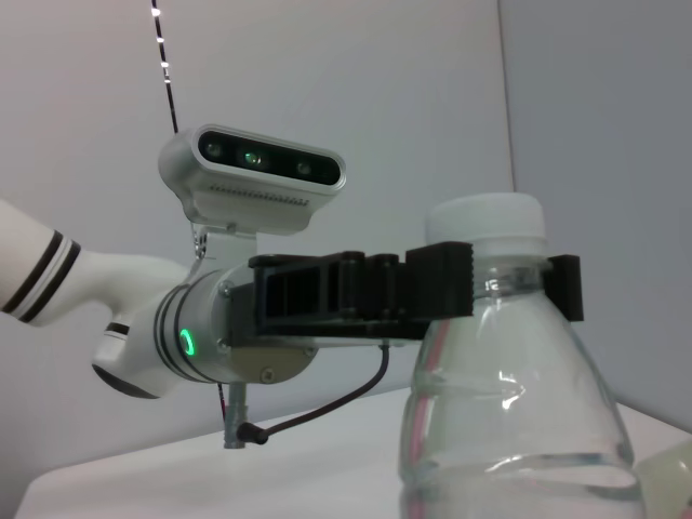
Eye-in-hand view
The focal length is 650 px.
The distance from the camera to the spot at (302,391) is 79.1 cm.
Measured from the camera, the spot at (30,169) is 68.1 cm away.
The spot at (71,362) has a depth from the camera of 70.8 cm.
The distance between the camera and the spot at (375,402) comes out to 77.9 cm.
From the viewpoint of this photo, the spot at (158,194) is 72.1 cm away.
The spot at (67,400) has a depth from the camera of 71.1 cm.
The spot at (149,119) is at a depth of 71.1 cm.
